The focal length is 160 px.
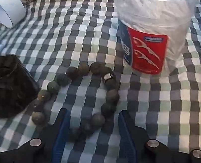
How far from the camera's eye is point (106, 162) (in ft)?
0.344

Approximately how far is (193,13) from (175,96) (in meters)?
0.070

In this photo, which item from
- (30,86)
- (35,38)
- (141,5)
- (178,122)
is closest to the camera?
(141,5)

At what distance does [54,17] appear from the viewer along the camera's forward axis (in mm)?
203

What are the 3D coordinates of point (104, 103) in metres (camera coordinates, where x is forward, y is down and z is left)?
(0.130, 0.019, -0.004)

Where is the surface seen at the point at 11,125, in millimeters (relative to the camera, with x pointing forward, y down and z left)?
(126, 43, 84)

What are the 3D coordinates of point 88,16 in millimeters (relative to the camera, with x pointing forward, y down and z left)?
(193, -86, 15)

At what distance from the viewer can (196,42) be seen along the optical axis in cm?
15.3

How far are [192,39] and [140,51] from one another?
0.090 meters

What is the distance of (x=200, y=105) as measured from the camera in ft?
0.373

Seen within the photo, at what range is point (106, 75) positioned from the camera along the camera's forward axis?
5.64 inches

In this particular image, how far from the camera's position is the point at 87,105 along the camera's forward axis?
0.132 meters

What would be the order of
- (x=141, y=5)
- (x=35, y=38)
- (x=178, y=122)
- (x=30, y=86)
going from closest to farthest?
1. (x=141, y=5)
2. (x=178, y=122)
3. (x=30, y=86)
4. (x=35, y=38)

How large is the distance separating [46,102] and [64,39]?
0.081 m

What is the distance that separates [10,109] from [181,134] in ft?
0.497

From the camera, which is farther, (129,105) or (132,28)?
(129,105)

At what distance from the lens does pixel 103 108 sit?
0.417 feet

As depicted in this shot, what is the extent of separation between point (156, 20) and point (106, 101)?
3.01 inches

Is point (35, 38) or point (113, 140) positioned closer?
point (113, 140)

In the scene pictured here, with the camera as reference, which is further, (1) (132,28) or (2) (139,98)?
(2) (139,98)

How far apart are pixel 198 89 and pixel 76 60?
0.407 ft

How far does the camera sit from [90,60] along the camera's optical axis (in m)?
0.158

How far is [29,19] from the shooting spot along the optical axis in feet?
0.710
